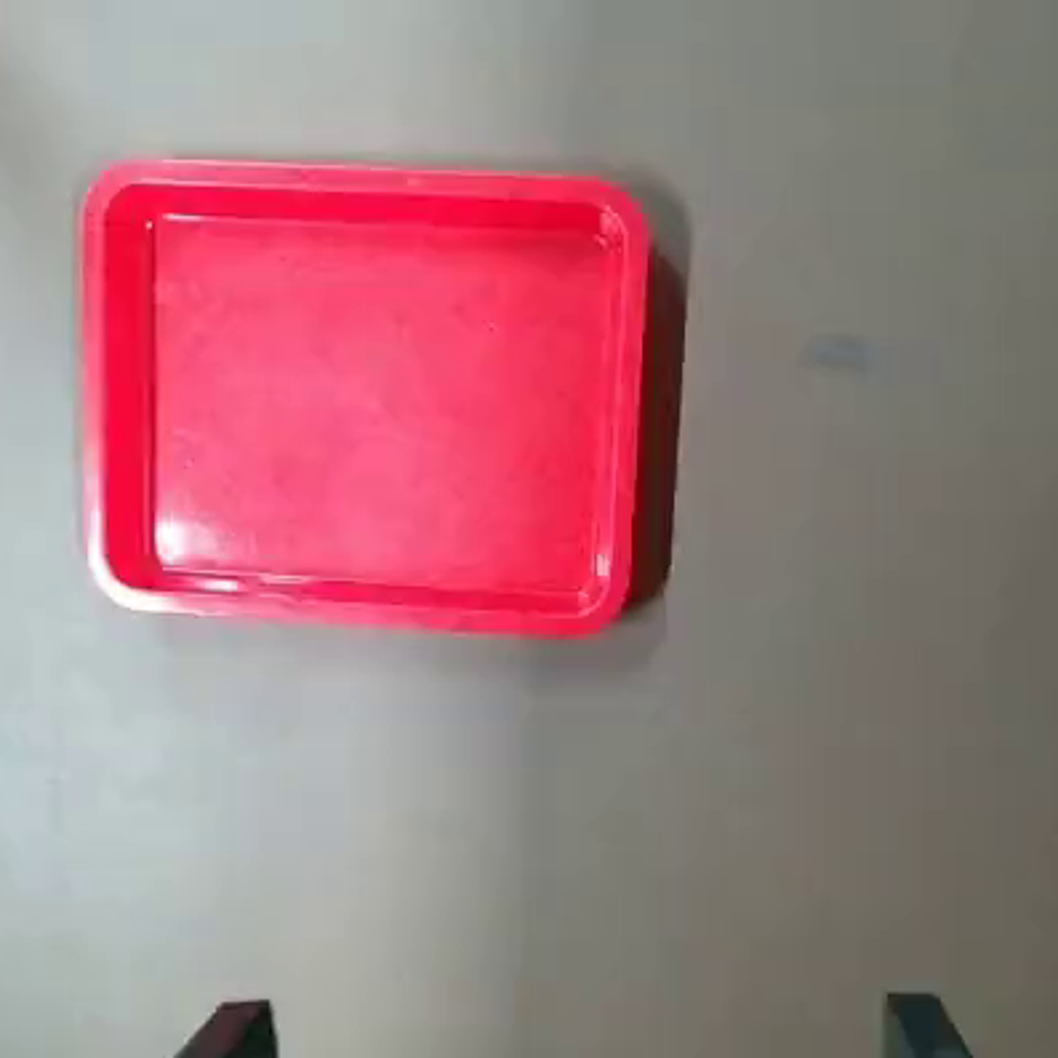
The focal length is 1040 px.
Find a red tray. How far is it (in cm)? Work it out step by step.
Location: (366, 374)
Endpoints: (86, 381), (637, 410)
Apparent size = √((637 − 86)² + (410 − 381)²) = 552 px
Actual size ≈ 32.8 cm
Distance = focal length × actual size ÷ apparent size = 1040 × 32.8 ÷ 552 = 61.8 cm
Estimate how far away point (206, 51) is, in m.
0.611
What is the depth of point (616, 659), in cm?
64.8
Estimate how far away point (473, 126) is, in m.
0.611
